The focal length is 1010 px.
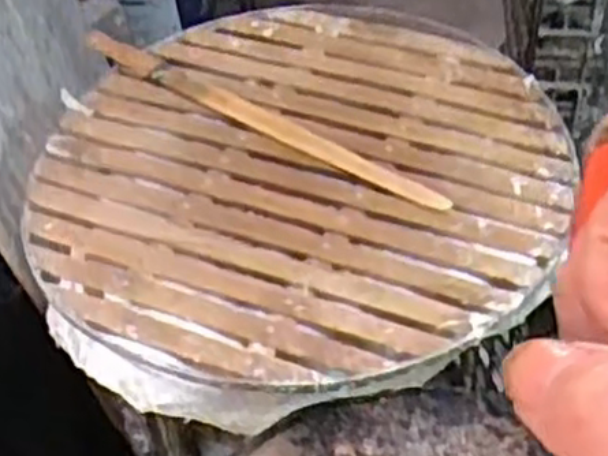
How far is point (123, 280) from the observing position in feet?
2.700

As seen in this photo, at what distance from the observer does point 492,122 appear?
0.920m

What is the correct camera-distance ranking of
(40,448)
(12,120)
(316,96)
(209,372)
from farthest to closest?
(40,448) > (12,120) > (316,96) > (209,372)

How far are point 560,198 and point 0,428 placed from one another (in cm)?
98.4

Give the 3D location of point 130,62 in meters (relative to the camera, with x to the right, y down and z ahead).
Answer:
(-0.176, -0.168, 1.020)

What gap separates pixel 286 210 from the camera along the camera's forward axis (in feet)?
2.825

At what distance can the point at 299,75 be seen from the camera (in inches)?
39.55

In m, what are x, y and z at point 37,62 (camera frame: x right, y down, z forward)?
(-0.350, -0.218, 1.322)

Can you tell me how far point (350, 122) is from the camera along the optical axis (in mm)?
941

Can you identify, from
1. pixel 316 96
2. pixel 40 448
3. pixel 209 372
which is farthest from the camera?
pixel 40 448

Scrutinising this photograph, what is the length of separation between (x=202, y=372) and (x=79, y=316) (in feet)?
0.383

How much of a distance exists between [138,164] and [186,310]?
0.191 metres

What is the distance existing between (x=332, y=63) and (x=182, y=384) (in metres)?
0.404

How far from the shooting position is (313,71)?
3.311ft

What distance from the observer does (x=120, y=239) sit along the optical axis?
0.859 metres

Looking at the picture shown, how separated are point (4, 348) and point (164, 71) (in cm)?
65.6

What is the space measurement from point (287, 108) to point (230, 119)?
2.19 inches

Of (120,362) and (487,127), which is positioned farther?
(487,127)

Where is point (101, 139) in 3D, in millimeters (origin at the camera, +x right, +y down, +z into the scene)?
(-191, -83, 948)

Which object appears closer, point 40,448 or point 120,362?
point 120,362

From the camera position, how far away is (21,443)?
150.9 centimetres

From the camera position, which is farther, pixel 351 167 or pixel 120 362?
pixel 351 167

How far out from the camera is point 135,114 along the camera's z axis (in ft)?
3.183
